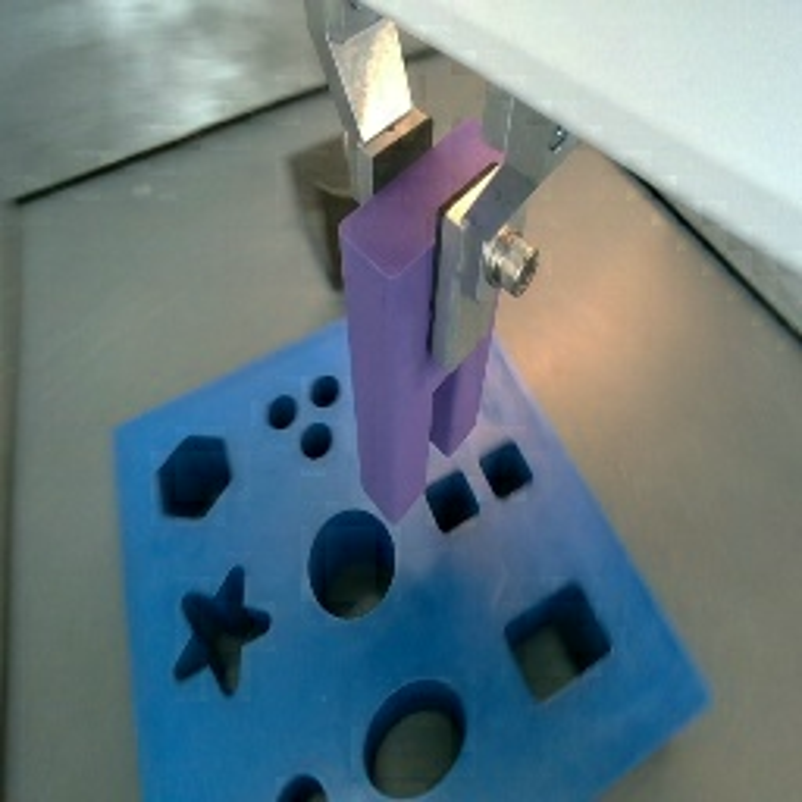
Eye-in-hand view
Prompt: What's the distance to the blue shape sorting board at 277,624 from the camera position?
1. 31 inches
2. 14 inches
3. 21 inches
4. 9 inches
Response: 4

